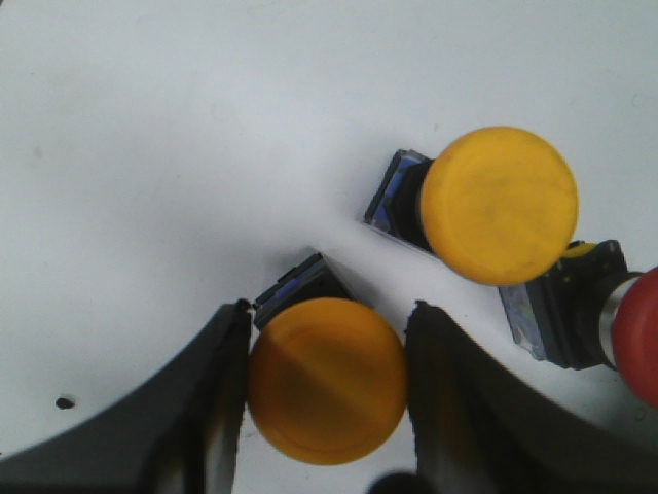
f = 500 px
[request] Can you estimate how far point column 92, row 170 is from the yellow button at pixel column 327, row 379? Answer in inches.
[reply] Just about 4.8 inches.
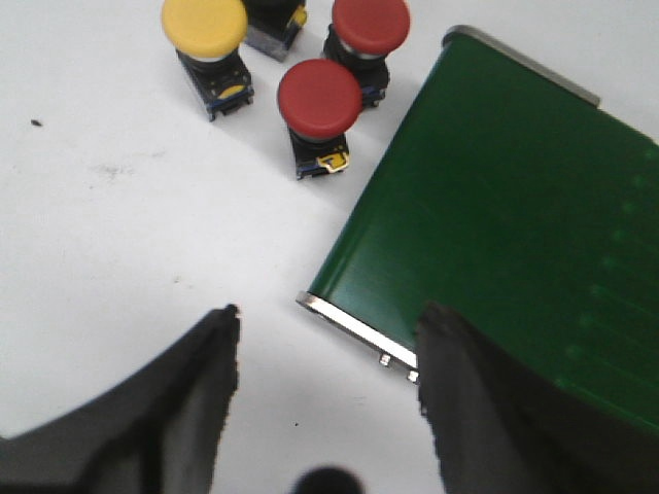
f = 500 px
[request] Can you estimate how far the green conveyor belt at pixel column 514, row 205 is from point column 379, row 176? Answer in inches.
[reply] Just about 2.5 inches.
